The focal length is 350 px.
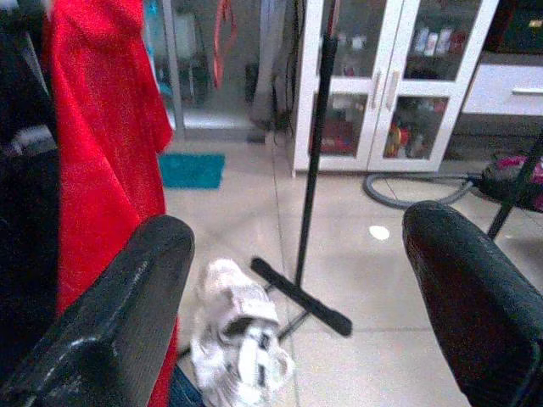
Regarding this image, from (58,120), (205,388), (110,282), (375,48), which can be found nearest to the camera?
(110,282)

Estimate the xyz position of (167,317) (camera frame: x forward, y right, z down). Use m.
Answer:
(0.084, -0.026, 0.028)

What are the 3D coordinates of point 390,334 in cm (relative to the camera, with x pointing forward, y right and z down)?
(93.7, 31.8, 35.4)

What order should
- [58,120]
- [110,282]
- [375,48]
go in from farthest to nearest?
1. [375,48]
2. [58,120]
3. [110,282]

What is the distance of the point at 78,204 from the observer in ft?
0.841

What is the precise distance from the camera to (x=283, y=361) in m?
0.833

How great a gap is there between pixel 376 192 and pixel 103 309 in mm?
1491

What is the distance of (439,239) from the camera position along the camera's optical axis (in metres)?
0.084

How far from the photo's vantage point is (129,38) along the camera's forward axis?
31.8 centimetres

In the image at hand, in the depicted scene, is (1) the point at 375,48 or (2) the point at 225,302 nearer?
(2) the point at 225,302

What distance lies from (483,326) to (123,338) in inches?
2.69

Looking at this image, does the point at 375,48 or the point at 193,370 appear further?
the point at 375,48

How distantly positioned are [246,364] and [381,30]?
120.1 centimetres

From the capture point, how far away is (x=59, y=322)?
0.061 metres

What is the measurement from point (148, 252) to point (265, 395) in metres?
0.761

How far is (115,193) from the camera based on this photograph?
0.264 metres

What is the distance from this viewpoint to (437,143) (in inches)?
60.11

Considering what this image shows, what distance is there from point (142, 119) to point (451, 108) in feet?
4.546

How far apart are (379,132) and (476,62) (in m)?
0.446

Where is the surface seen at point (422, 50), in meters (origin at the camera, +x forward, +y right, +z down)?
(1.365, 0.590, -0.611)

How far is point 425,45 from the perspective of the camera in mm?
1355

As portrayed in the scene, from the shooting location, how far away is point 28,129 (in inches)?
16.55

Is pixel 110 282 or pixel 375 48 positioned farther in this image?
pixel 375 48
